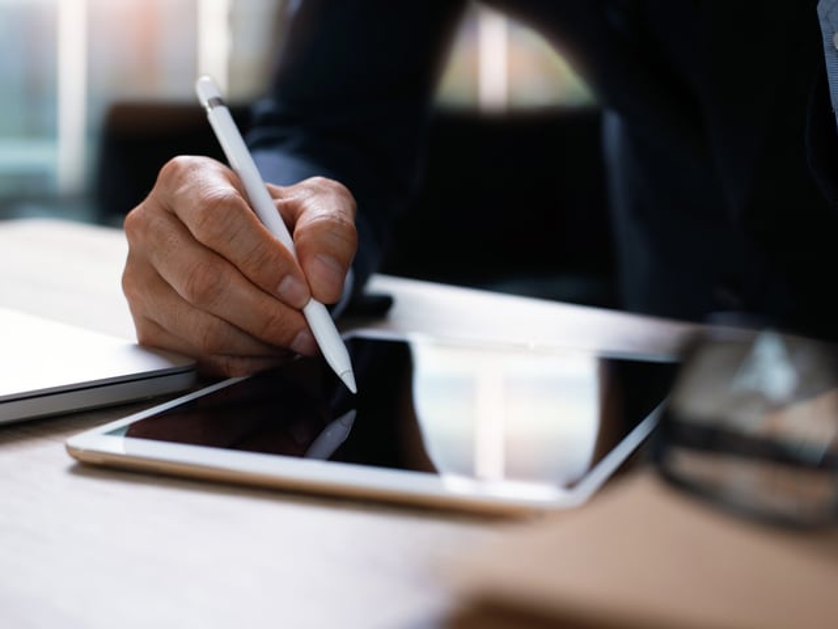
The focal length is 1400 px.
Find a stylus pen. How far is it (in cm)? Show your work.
Position in the image: (271, 220)
Edges: (200, 79), (355, 391)
Span in the image = √((355 - 200)² + (391 - 79)²) = 348 px
Physical span ≈ 17.3 cm
Distance from the camera = focal length × physical span / span in the image = 1400 × 17.3 / 348 = 69.6 cm
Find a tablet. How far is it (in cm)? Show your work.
Position in the image: (407, 426)
Edges: (67, 442), (654, 416)
Span in the image = √((654 - 67)² + (442 - 416)²) = 588 px
Physical span ≈ 23.8 cm
Distance from the camera = focal length × physical span / span in the image = 1400 × 23.8 / 588 = 56.7 cm
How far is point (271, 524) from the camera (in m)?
0.50
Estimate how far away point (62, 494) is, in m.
0.53
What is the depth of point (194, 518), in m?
0.51
